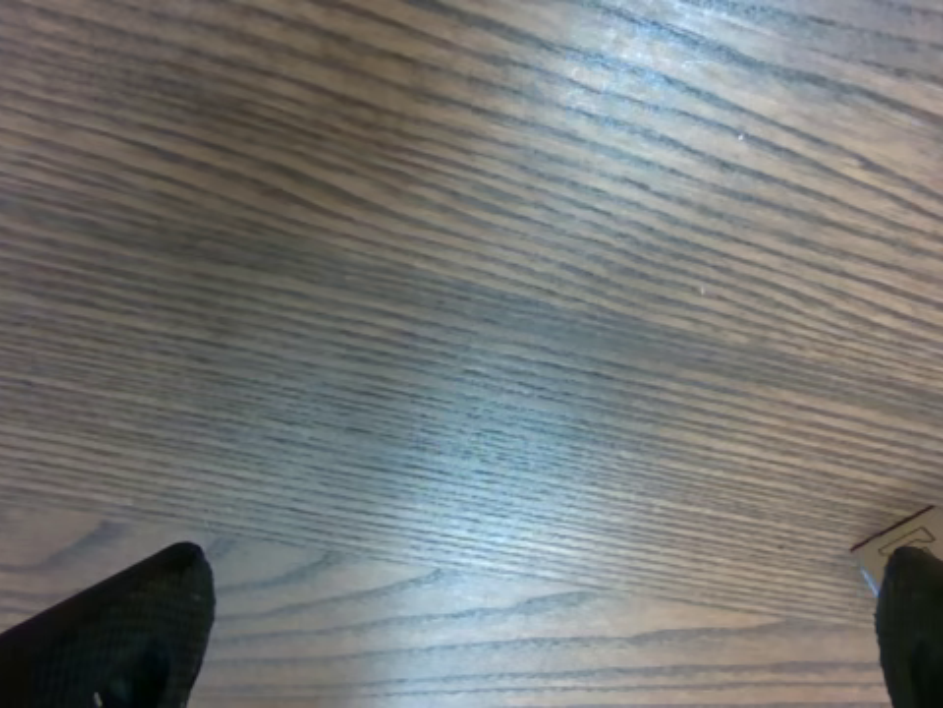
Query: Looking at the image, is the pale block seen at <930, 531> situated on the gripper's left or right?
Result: The pale block seen at <930, 531>? right.
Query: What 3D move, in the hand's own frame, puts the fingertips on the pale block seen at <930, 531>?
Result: You'd move 12.3 cm right, 6.3 cm down and 8.2 cm forward.
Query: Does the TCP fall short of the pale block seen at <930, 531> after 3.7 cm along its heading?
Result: yes
